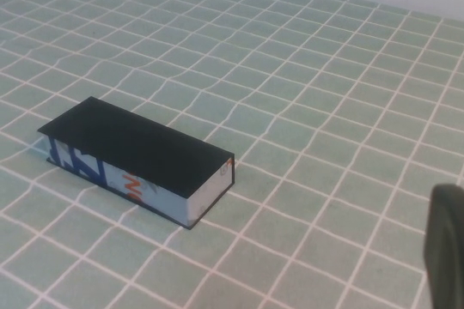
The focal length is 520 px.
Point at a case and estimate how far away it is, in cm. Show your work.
Location: (142, 160)
Edges: (57, 117), (221, 196)
Size in pixels = √((221 - 57)² + (196 - 117)²) = 182 px
Actual size ≈ 17.0 cm
Distance from the camera = focal length × actual size / size in pixels = 520 × 17.0 / 182 = 48.6 cm
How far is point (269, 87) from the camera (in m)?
0.66
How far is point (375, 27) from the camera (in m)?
0.81
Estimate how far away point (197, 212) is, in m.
0.46
